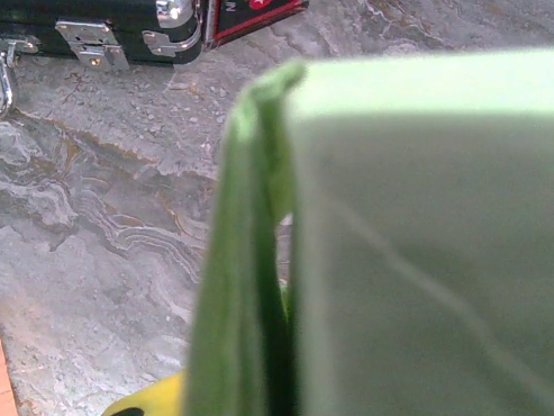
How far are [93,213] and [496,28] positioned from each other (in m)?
0.27

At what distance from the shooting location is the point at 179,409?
0.07 m

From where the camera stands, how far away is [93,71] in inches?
10.35

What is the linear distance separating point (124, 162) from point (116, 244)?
47mm

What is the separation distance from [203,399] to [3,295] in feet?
0.69

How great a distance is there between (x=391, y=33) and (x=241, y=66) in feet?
0.32

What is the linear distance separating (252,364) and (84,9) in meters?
0.20

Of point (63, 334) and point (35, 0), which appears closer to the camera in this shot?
point (35, 0)

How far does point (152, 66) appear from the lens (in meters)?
0.26

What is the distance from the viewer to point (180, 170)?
252mm

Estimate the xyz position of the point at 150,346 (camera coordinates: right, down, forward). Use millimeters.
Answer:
(-66, 72, 232)

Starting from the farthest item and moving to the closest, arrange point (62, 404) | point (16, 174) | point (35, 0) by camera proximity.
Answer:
point (16, 174), point (62, 404), point (35, 0)

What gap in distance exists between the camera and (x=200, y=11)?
231mm

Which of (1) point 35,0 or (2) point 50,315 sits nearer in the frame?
(1) point 35,0

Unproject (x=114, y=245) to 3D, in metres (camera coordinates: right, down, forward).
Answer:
(-0.089, 0.020, 0.242)

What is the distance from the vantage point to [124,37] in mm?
221

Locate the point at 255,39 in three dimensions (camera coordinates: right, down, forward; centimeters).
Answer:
(-1.3, -10.4, 27.1)

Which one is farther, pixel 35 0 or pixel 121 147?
pixel 121 147

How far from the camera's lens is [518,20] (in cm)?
28.2

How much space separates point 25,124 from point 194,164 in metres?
0.10

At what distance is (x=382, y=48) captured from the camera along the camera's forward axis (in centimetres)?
27.3

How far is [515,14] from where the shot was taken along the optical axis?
0.28 metres

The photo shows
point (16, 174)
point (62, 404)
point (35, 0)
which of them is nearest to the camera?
point (35, 0)
